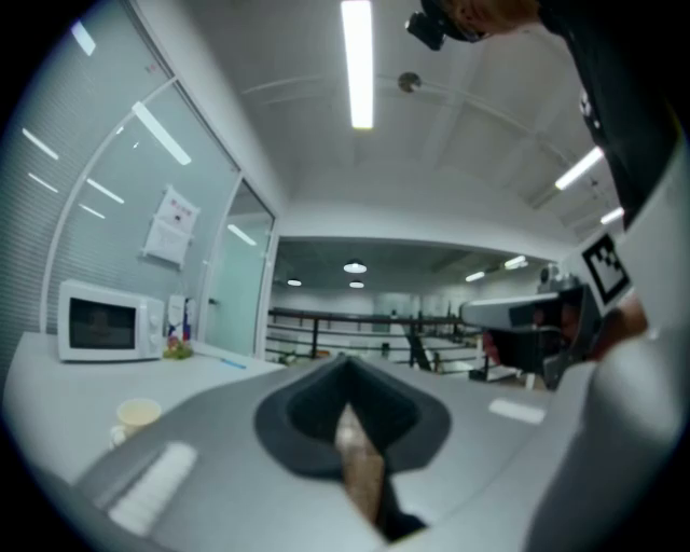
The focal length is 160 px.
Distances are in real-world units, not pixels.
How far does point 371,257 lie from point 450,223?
4059mm

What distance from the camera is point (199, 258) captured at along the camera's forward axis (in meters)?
1.027

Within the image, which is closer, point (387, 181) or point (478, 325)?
point (478, 325)

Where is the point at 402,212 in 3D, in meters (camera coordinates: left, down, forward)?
(-0.862, -0.999, 2.337)

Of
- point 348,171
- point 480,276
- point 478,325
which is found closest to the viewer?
point 478,325

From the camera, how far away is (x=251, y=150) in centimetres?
141.2

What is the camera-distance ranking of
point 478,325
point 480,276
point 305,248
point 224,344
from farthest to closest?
point 480,276 > point 305,248 > point 224,344 > point 478,325

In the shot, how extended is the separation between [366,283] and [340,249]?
1658 millimetres

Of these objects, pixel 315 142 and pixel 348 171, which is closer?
pixel 315 142

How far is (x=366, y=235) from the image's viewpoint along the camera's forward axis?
7.464 feet

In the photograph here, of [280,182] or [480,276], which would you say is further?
[480,276]

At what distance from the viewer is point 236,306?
1.836 metres

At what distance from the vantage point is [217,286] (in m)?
1.739

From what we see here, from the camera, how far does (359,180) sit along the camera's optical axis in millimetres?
2534

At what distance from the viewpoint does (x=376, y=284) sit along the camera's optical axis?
6.375m

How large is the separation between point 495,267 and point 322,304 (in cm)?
751.1

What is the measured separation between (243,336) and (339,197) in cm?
246.3

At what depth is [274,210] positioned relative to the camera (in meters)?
2.127

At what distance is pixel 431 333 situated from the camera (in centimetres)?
584.2

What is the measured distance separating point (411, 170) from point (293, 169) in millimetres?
2128

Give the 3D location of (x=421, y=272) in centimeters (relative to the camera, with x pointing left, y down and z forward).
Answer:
(-313.1, -22.6, 650.5)

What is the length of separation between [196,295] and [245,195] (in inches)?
48.60

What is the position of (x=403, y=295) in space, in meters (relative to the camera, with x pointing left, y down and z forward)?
(-2.320, 0.750, 6.390)
